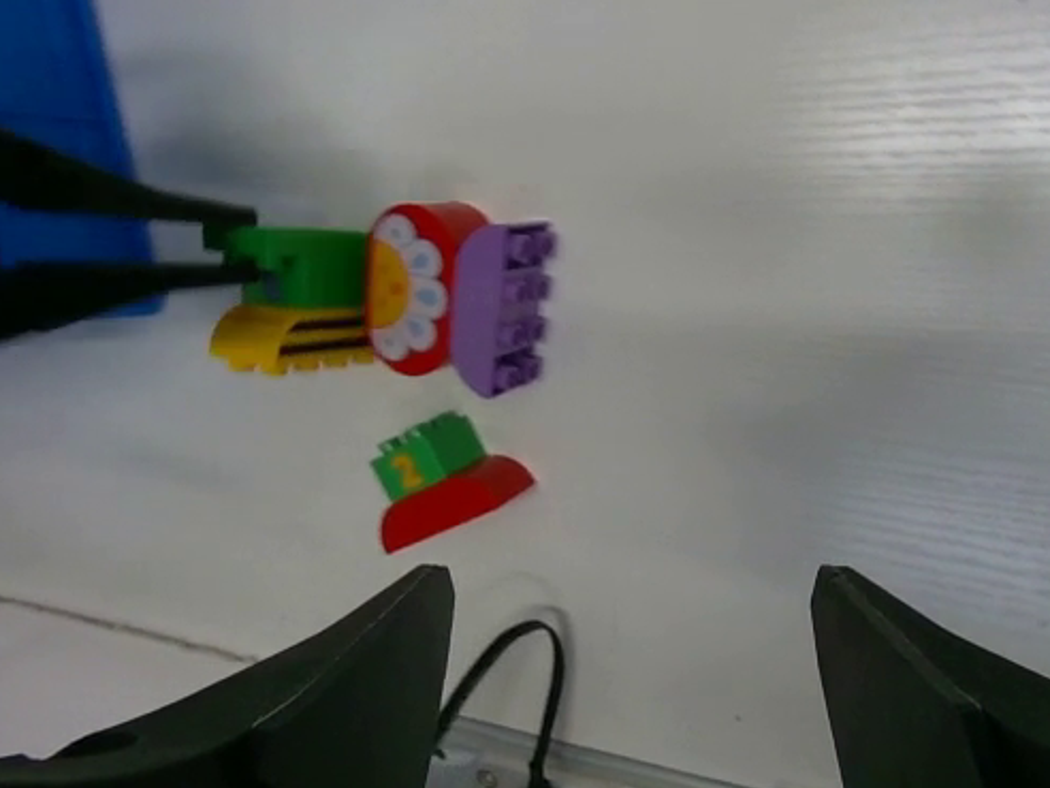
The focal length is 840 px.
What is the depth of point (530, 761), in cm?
38.7
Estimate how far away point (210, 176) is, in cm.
36.5
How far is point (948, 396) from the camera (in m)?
0.280
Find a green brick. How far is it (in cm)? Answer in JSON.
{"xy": [314, 265], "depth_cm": 30.0}
